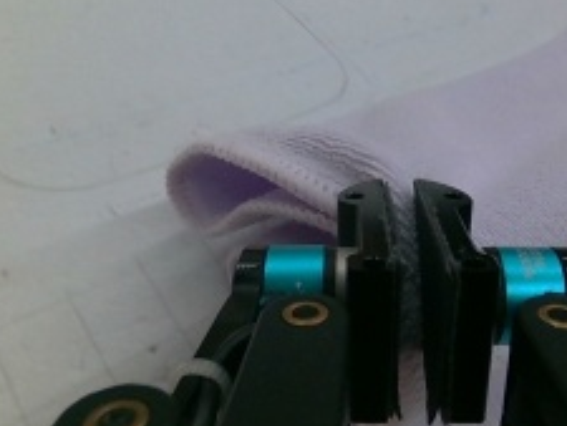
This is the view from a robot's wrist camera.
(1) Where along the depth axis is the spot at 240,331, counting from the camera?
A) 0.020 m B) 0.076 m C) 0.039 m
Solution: B) 0.076 m
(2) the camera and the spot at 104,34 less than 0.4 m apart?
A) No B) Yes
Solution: B) Yes
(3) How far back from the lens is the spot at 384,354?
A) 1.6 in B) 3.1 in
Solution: B) 3.1 in
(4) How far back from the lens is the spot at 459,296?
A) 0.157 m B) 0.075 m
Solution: B) 0.075 m
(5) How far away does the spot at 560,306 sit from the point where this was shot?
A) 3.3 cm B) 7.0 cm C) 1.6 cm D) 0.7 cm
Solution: B) 7.0 cm
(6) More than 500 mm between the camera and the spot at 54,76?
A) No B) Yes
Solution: A) No
